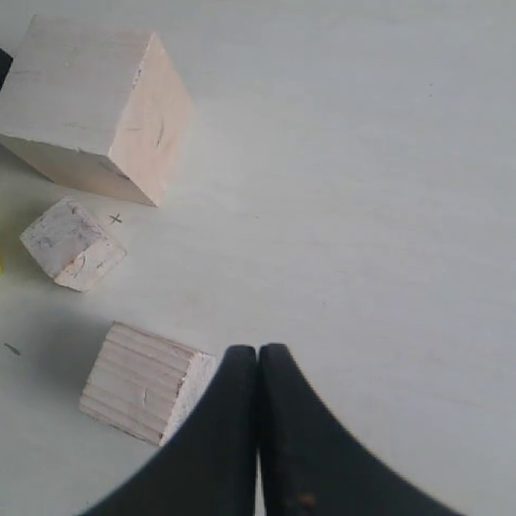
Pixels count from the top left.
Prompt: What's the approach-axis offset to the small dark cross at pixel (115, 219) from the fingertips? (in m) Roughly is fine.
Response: 0.24

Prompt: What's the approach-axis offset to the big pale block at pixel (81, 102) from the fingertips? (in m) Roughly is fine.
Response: 0.20

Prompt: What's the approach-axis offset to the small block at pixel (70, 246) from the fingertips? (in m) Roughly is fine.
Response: 0.19

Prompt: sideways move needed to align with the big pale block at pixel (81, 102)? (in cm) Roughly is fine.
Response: left: 9

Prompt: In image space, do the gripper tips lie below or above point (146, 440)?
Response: above

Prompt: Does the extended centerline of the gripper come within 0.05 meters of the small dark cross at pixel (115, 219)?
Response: no

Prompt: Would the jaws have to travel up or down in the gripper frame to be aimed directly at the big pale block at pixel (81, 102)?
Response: up

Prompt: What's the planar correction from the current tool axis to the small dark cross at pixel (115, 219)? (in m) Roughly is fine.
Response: left: 0.09 and down: 0.04

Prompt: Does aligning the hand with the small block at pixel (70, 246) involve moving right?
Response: no

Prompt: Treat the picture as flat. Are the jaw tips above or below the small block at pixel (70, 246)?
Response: below

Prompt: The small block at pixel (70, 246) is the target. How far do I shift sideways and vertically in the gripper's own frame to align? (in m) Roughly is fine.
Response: left: 0.11 and down: 0.04

